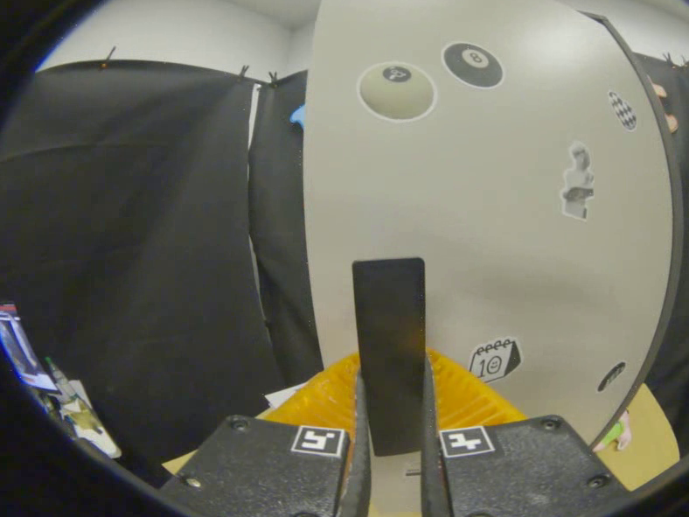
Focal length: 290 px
* **distance the small bust sticker at 577,183 to the calendar sticker at 495,360:** 17.7 centimetres
* **line length the point at 483,362 to the point at 500,111:** 21.2 centimetres
* **the small bust sticker at 577,183 depth beyond the point at 285,449:** 10.2 centimetres
